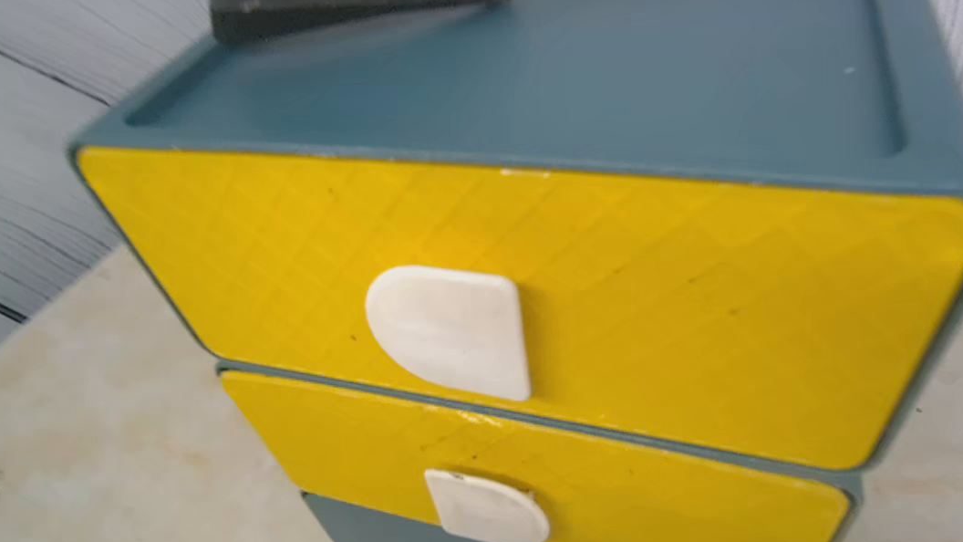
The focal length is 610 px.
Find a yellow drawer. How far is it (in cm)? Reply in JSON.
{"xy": [730, 315], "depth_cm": 11.6}
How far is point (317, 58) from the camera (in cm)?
15.7
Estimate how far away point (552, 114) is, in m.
0.124
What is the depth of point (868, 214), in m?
0.096
